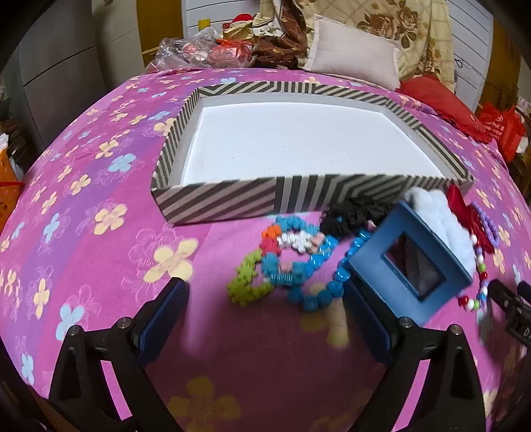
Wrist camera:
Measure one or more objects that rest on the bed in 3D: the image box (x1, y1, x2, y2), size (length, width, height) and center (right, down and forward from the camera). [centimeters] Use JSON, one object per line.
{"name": "striped white box", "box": [151, 81, 474, 225], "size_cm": [38.7, 23.9, 3.7], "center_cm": [9.9, -10.9, 21.0]}

